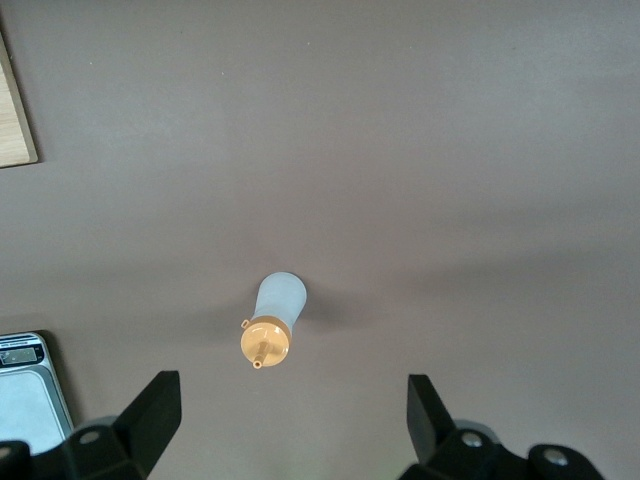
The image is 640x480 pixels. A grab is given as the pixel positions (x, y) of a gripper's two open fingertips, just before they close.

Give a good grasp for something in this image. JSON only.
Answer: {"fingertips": [[236, 324], [299, 345]]}

